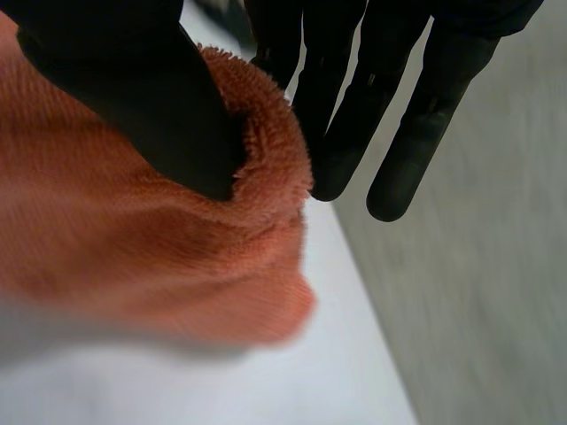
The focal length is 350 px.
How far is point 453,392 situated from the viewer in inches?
21.15

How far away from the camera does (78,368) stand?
0.163m

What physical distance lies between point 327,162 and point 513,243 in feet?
1.655

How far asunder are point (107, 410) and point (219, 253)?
4.14 inches

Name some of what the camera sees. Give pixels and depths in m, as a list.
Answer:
- towel (134, 257): 0.138 m

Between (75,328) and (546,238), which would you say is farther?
(546,238)

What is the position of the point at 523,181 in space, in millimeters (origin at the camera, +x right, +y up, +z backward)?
(358, 42, -511)

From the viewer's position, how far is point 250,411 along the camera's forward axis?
242 mm

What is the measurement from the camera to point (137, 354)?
19.0 cm

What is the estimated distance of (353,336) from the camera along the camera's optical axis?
1.475 feet

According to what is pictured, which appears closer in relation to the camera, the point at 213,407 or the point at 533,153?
the point at 213,407

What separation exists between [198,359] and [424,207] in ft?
1.534

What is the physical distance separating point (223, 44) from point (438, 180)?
1.286 ft

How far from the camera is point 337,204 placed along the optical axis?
0.647 meters

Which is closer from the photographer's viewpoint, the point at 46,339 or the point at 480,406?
the point at 46,339

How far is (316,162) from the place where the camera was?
0.135 m

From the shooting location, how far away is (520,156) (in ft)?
1.689

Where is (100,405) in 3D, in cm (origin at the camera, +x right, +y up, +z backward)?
(-8.5, -9.3, -16.4)
